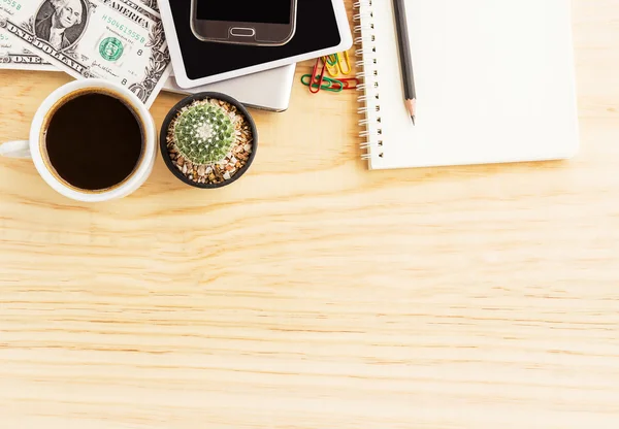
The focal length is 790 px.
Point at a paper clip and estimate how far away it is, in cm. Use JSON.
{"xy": [324, 85], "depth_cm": 55.9}
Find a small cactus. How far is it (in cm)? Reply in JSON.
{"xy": [204, 133], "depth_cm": 49.0}
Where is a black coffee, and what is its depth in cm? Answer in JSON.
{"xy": [94, 141], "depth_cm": 51.6}
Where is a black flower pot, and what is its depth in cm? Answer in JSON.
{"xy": [173, 116], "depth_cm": 51.9}
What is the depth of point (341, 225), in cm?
55.8
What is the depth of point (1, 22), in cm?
54.3
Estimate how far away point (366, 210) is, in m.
0.559
